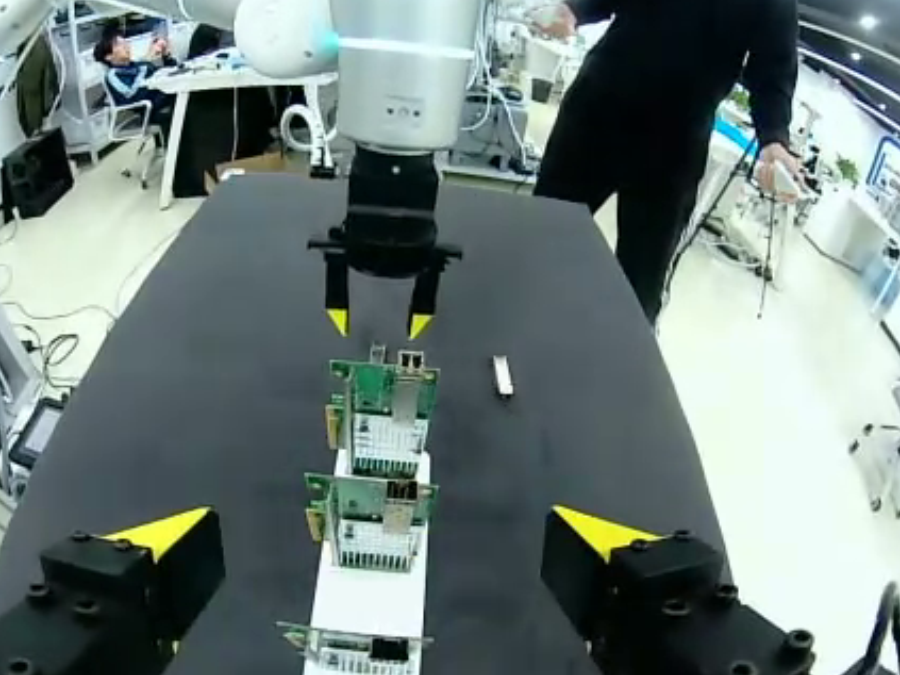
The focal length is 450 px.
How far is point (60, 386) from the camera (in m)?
1.318
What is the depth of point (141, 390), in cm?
41.5
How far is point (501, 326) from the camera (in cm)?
50.6
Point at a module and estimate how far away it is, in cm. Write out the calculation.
Location: (377, 416)
Edge pixels: (329, 406), (430, 415)
Apparent size = √((430 − 329)² + (415 − 406)²) = 101 px
Real size ≈ 6.5 cm
Depth = focal length × real size / apparent size = 450 × 6.5 / 101 = 29.0 cm
